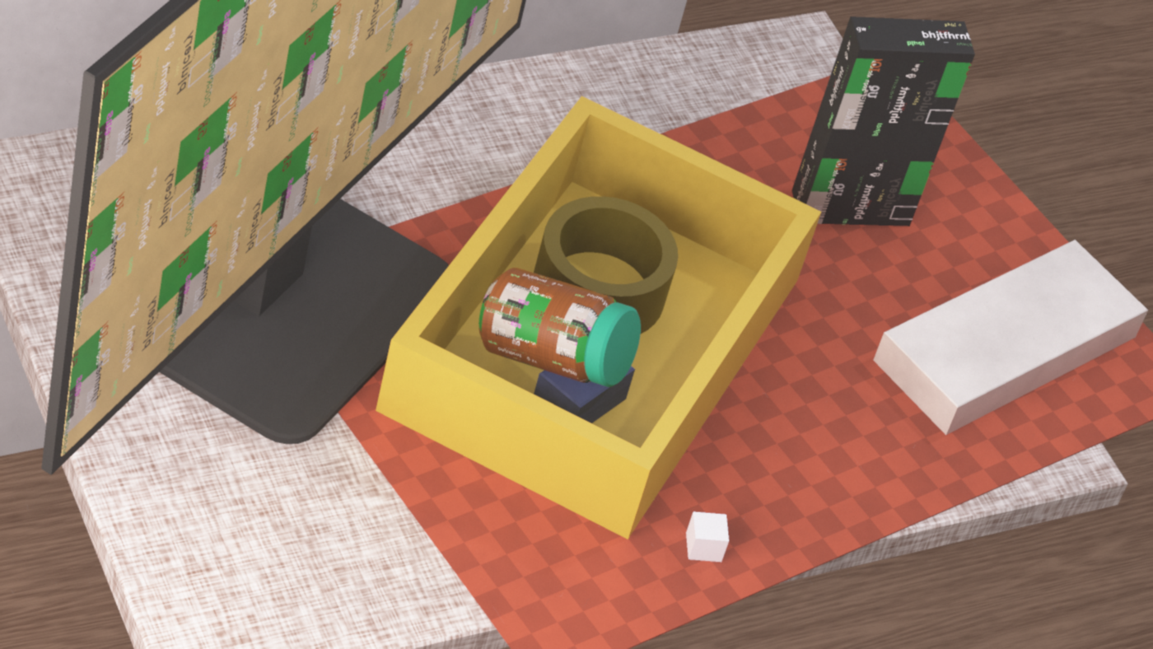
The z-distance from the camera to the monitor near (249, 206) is 2.14m.
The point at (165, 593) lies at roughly 2.14m from the camera.
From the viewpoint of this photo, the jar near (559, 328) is 2.24m away.
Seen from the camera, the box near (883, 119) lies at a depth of 2.41m.
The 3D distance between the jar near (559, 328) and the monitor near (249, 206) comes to 0.24m.
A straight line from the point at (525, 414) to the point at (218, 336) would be 0.24m long.
